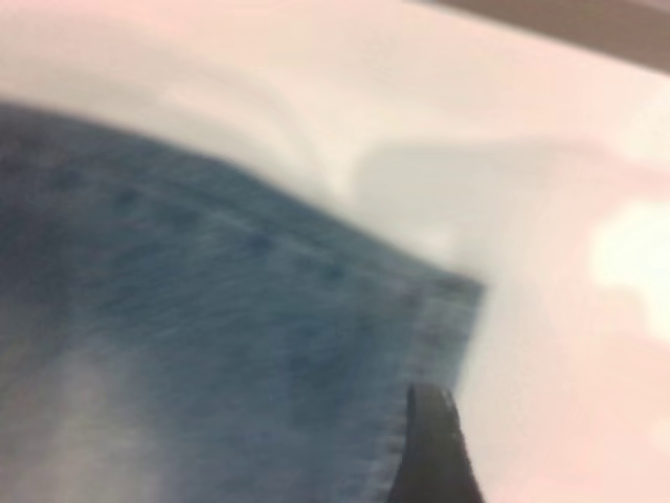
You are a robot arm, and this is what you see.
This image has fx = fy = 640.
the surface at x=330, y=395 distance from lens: 10 inches
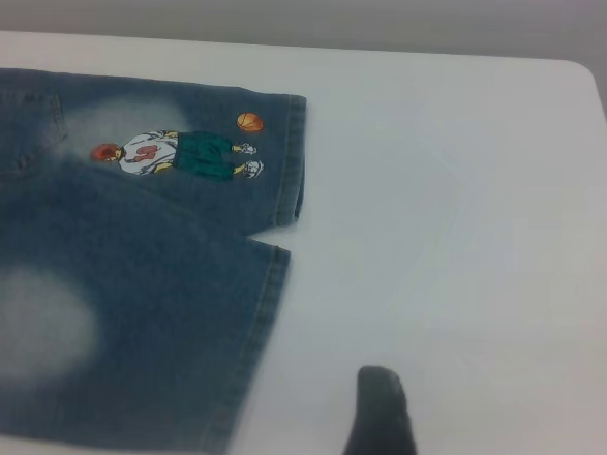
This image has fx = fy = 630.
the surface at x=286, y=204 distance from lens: 23 inches
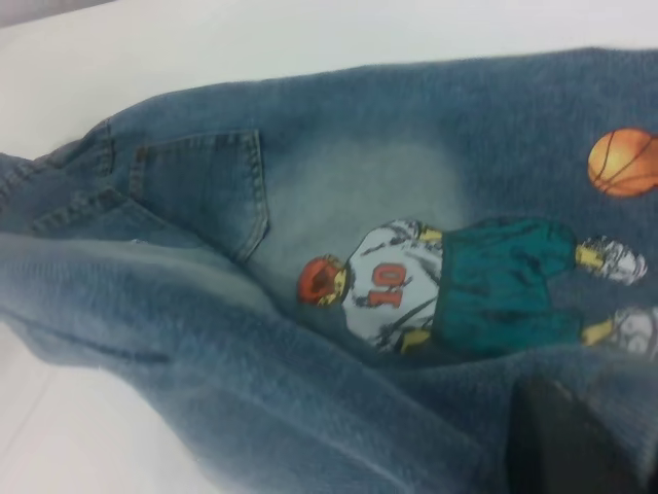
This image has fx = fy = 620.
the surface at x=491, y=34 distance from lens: 13 inches
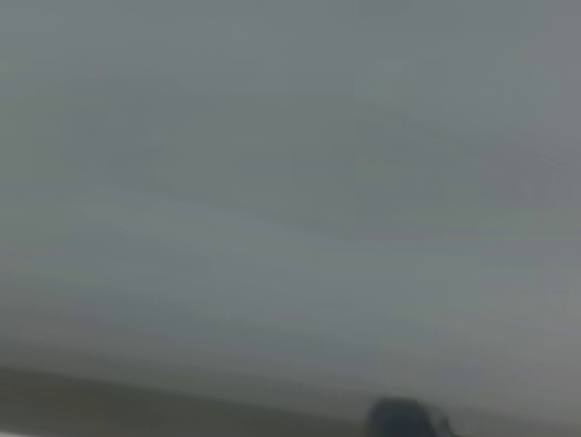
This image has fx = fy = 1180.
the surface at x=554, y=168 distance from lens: 20 inches
